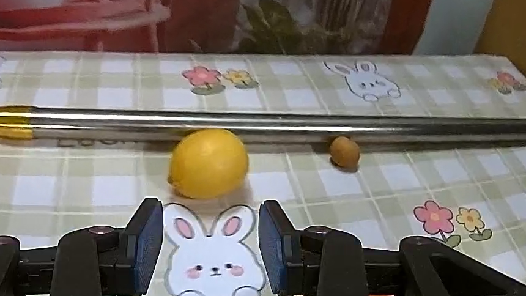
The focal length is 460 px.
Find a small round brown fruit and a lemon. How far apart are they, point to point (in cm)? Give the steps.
Small round brown fruit: at (344, 152), depth ≈ 38.6 cm
Lemon: at (208, 163), depth ≈ 32.6 cm
Gap in the image plane ≈ 12.0 cm
Depth gap = 38.6 - 32.6 = 6.0 cm
Distance = sqrt(gap in the image plane^2 + depth gap^2) = sqrt(12.0^2 + 6.0^2) = 13.4 cm
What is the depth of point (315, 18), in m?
0.756
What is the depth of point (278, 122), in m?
0.398
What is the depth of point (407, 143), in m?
0.430
